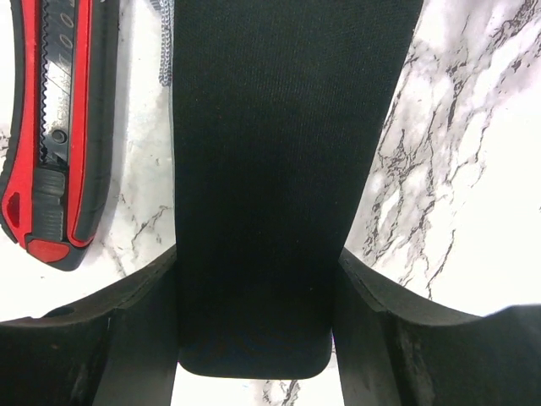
1. Hey, which is nearer the camera, pixel 287,107 or pixel 265,284?
pixel 287,107
2. From this vantage point, how far off is pixel 182,322 in m? Digits only.
0.122
3. How far from pixel 265,284 is pixel 342,266 in m? Digits only.
0.027
4. What's the distance to pixel 435,233 from the camera position in m? Digits only.
0.173
5. Is it pixel 342,266 or pixel 131,164 that's closer to the camera?
pixel 342,266
